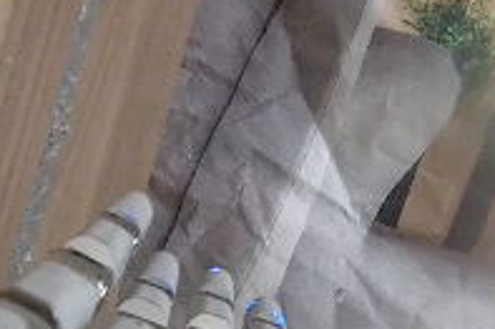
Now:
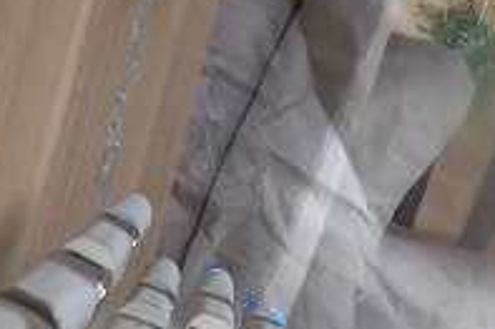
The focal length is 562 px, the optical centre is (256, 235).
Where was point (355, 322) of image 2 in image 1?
[335, 324]
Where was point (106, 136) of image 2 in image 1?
[51, 119]
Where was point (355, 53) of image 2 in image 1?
[338, 48]
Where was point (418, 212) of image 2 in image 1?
[402, 211]
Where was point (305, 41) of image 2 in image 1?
[287, 34]
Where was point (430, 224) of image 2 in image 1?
[415, 224]
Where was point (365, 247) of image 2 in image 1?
[347, 247]
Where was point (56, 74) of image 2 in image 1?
out of view
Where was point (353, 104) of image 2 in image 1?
[336, 99]
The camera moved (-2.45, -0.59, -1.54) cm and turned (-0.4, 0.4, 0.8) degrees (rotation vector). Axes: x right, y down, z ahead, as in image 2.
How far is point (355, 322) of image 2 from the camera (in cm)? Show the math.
Same point in image 1: (335, 324)
Lens distortion: small, but non-square pixels can throw off triangulation
Depth by eye ≈ 53.9 cm
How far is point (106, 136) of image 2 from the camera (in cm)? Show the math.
Same point in image 1: (51, 119)
Lens distortion: small, but non-square pixels can throw off triangulation
Depth by eye ≈ 27.8 cm
